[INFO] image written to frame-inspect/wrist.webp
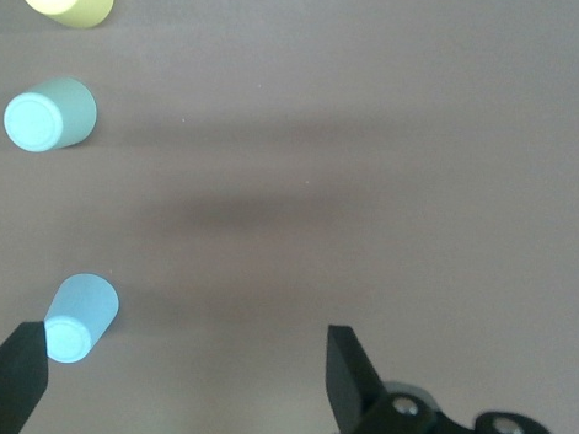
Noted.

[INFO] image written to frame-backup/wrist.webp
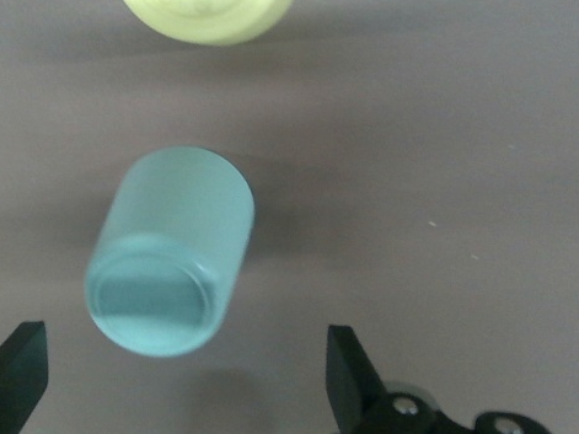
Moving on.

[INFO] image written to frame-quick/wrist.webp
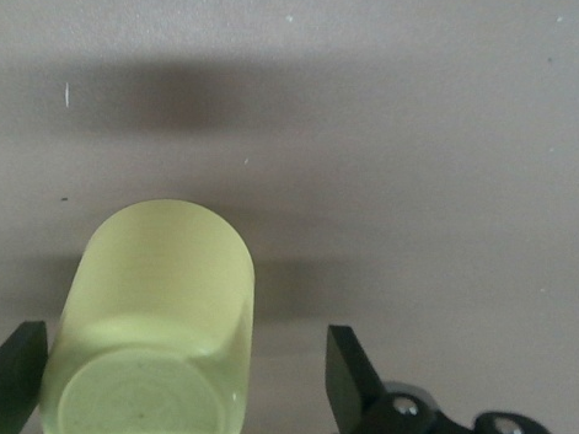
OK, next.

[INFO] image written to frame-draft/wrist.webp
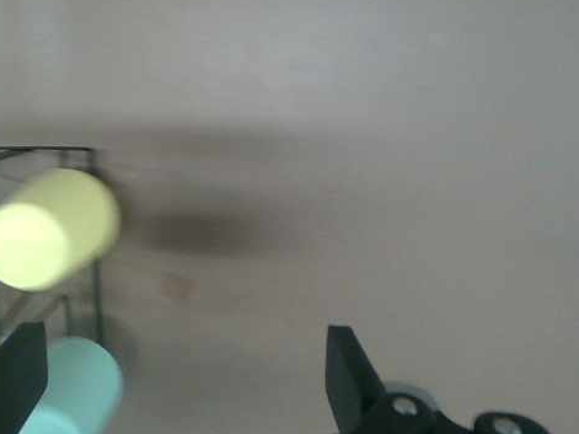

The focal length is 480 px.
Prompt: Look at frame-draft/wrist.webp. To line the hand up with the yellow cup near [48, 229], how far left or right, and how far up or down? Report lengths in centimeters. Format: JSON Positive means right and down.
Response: {"right_cm": -10.0, "down_cm": -0.1}

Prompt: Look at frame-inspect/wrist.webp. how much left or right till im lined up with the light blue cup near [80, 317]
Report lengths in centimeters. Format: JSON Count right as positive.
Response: {"right_cm": -13.8}

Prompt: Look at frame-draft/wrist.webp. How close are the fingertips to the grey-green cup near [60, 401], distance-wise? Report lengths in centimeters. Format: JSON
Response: {"answer_cm": 22.7}

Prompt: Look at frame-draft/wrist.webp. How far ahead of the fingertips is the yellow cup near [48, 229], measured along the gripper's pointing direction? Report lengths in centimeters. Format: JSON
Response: {"answer_cm": 14.2}

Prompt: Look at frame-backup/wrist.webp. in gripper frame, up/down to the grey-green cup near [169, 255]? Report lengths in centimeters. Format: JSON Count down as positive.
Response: {"down_cm": -2.5}

